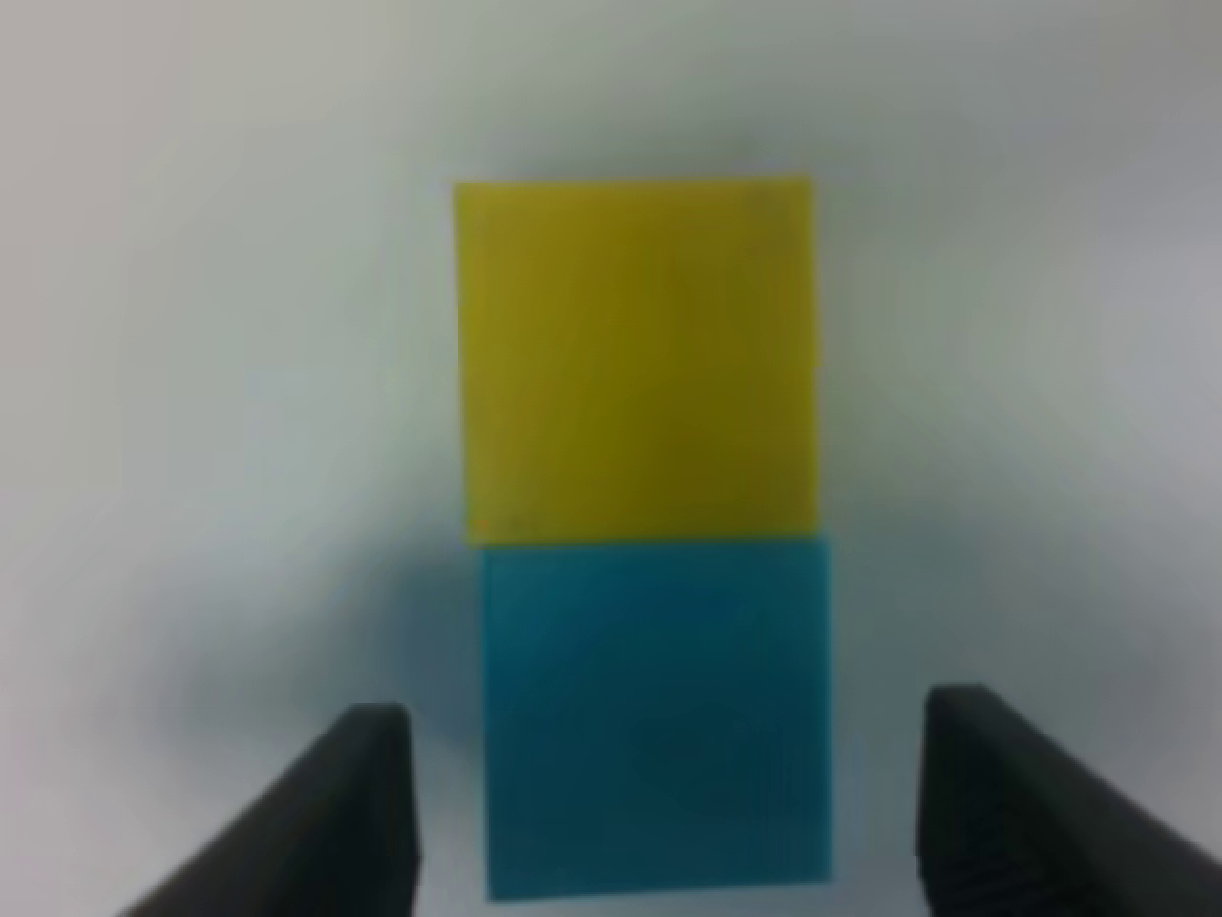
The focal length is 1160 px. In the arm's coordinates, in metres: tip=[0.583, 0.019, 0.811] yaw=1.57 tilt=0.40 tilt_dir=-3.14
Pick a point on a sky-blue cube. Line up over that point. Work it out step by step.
Sky-blue cube: at (657, 711)
Going straight down, the gripper lands at: (636, 736)
Error right in the picture ≈ 0.002 m
Error up in the picture ≈ 0.003 m
Picture right, in the arm's axes = (cos(yaw), sin(yaw)) = (cos(1.57), sin(1.57)) = (0.001, 1.000)
Picture up, in the arm's axes = (-sin(yaw), cos(yaw)) = (-1.000, 0.001)
Move = error right · picture right + error up · picture up = 0.002 · (0.001, 1.000) + 0.003 · (-1.000, 0.001) = (-0.003, 0.002) m
Goal = tip + move = (0.583, 0.019) + (-0.003, 0.002) = (0.580, 0.021) m
Distance to move = √((-0.003)² + 0.002²) = 0.004 m
Lined up already (within 0.02 m)? 0.004 < 0.02, so yes
